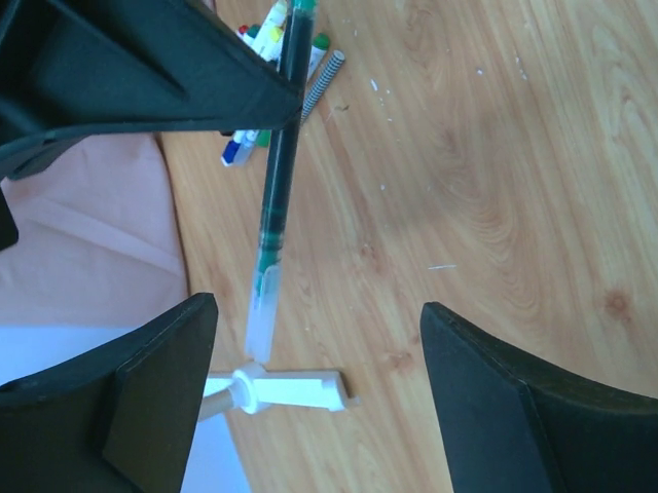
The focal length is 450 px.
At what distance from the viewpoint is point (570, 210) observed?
23.2 centimetres

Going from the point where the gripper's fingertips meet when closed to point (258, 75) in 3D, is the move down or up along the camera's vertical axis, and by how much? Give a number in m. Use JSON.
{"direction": "up", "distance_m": 0.073}

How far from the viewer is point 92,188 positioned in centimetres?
55.5

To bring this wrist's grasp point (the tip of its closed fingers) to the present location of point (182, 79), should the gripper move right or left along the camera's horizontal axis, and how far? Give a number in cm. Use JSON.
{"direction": "left", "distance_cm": 4.2}

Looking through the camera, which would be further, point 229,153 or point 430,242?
point 229,153

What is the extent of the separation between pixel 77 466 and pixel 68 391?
1.1cm

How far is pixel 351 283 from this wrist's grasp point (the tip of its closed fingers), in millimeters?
229

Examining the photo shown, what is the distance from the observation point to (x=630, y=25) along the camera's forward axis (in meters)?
0.194

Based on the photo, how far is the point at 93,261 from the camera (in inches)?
22.33

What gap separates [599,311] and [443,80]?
156 mm

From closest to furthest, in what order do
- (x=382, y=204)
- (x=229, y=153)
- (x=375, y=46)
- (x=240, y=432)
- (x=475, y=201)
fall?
1. (x=475, y=201)
2. (x=375, y=46)
3. (x=382, y=204)
4. (x=229, y=153)
5. (x=240, y=432)

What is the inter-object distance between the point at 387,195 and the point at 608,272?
147 millimetres

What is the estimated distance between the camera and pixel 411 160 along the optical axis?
0.298m

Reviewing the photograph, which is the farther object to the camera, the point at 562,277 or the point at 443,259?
the point at 443,259

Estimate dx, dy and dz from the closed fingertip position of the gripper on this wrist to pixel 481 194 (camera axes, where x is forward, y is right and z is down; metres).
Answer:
(0.118, 0.095, -0.051)

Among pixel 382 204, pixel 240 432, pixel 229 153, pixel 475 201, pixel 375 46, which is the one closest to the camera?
pixel 475 201

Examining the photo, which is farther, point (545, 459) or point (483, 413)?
point (483, 413)

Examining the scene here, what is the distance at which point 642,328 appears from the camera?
221 mm

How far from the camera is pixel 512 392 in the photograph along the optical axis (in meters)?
0.078

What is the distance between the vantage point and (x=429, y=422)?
1.144 feet

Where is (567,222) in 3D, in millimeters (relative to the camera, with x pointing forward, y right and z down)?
(234, 125, -13)

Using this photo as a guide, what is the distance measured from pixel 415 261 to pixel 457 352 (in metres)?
0.211

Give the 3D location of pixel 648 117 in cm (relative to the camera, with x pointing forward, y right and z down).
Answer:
(19.8, 14.1, -5.7)

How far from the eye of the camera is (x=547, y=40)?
22.0cm

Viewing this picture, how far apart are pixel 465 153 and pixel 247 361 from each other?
1.332ft

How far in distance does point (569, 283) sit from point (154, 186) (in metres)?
0.513

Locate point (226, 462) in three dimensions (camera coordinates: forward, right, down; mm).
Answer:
(692, -162, 342)
